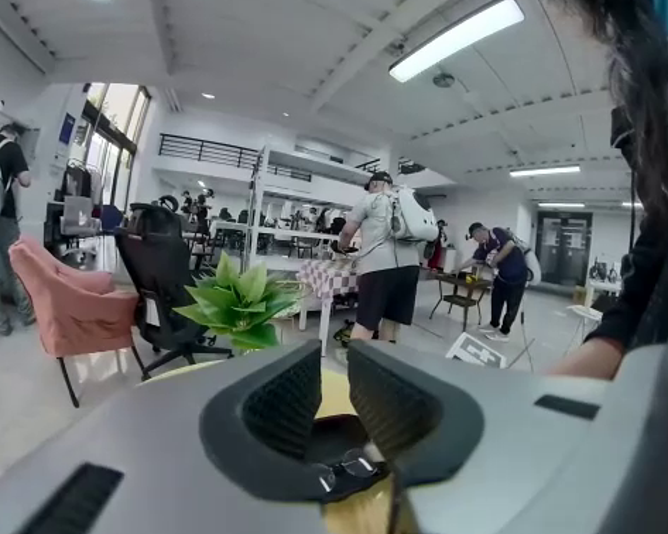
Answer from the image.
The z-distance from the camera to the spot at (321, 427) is 1.1 ft.
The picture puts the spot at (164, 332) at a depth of 3.2 ft.
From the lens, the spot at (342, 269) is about 5.9 ft away.
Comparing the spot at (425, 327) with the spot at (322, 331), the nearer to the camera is the spot at (322, 331).
